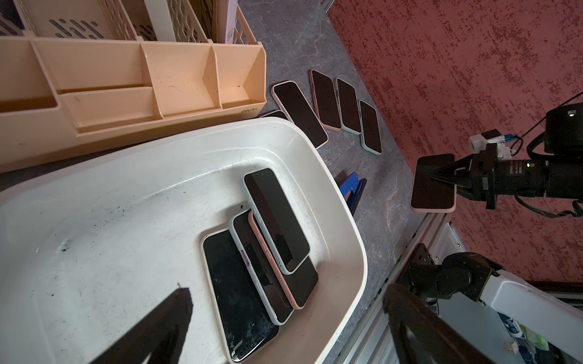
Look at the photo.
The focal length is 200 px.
### Say how far the tool tip is from the white case at <231, 226>. No need to be exact.
It measures 19 cm.

### How much do the fingers need to go left or right to get in line with the pink case at <250, 216>? No need to be exact.
6 cm to the left to line up with the pink case at <250, 216>.

### Check whether the phone at <286, 92> sits less than 30 cm away from the jaw tips.
no

